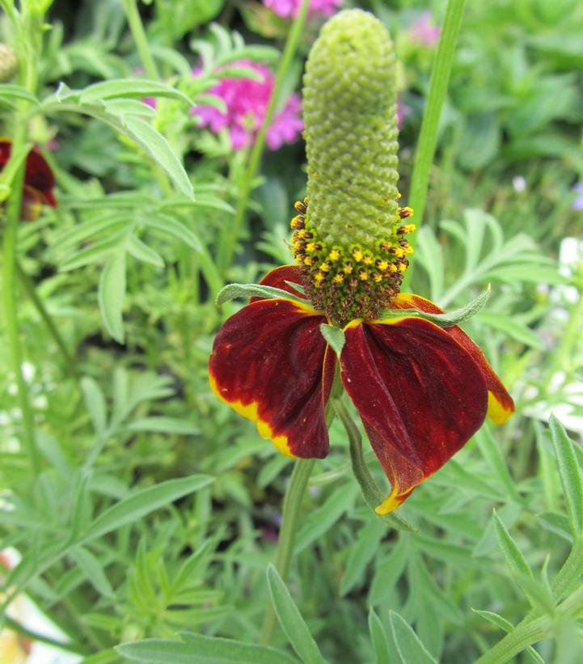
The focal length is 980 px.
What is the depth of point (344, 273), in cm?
11.8
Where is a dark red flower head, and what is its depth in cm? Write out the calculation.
Position in the image: (376, 374)
Edge pixels: (213, 348), (507, 416)
Apparent size = √((507 − 213)² + (416 − 348)²) = 302 px
Actual size ≈ 3.6 cm
Distance from the camera = focal length × actual size / apparent size = 980 × 3.6 / 302 = 11.7 cm
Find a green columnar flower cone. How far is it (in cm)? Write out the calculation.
Position in the image: (352, 172)
Edge pixels: (349, 320), (352, 10)
Apparent size = √((352 − 349)² + (320 − 10)²) = 310 px
Actual size ≈ 3.6 cm
Distance from the camera = focal length × actual size / apparent size = 980 × 3.6 / 310 = 11.4 cm
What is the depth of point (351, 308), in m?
0.120
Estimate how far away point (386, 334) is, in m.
0.118
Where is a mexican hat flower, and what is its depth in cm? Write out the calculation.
Position in the image: (355, 293)
Edge pixels: (335, 18), (379, 511)
Apparent size = √((379 − 335)² + (511 − 18)²) = 495 px
Actual size ≈ 5.8 cm
Distance from the camera = focal length × actual size / apparent size = 980 × 5.8 / 495 = 11.5 cm
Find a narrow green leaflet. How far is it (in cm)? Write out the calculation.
Position in the image: (143, 504)
Edge pixels: (80, 538), (206, 475)
Apparent size = √((206 − 80)² + (538 − 475)²) = 141 px
Actual size ≈ 2.0 cm
Distance from the camera = focal length × actual size / apparent size = 980 × 2.0 / 141 = 13.9 cm
